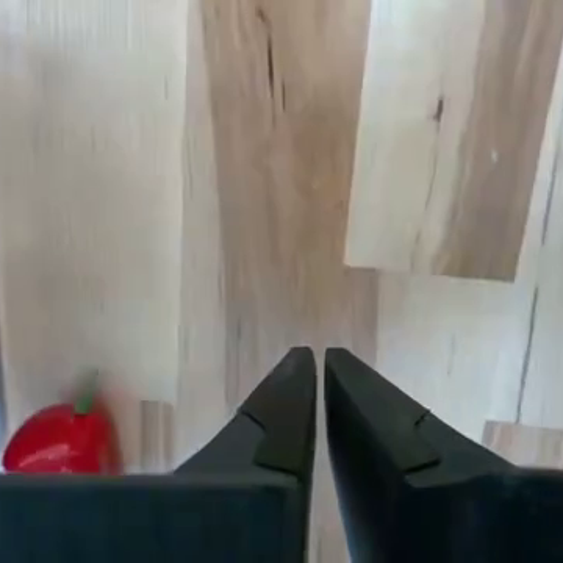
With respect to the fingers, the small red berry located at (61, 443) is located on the left.
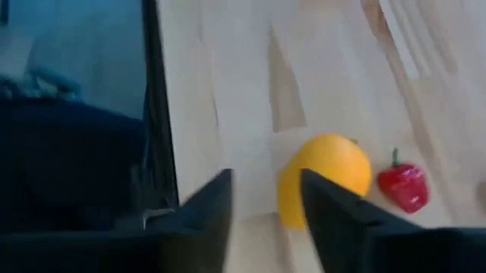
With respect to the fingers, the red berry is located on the right.
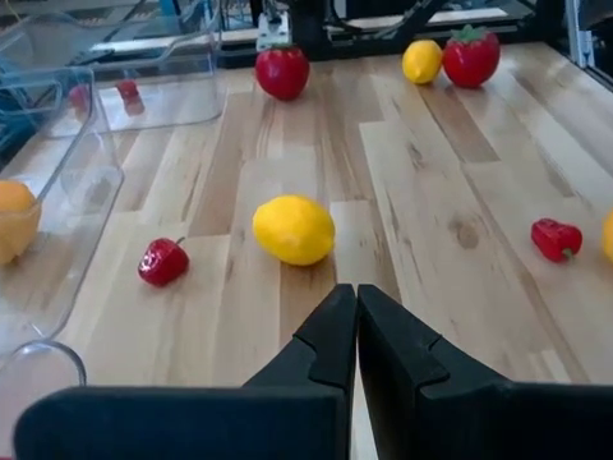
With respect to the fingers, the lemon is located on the left.
